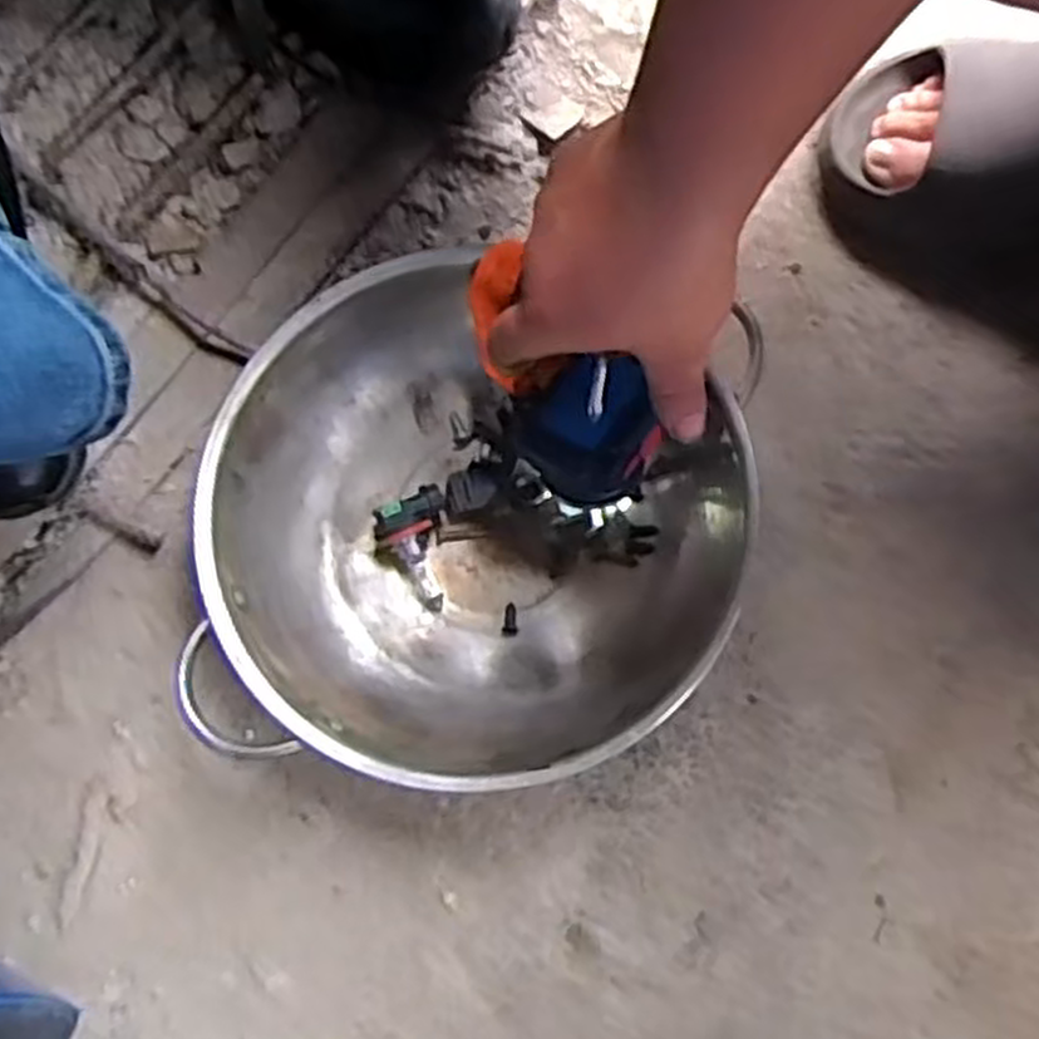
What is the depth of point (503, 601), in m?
0.47
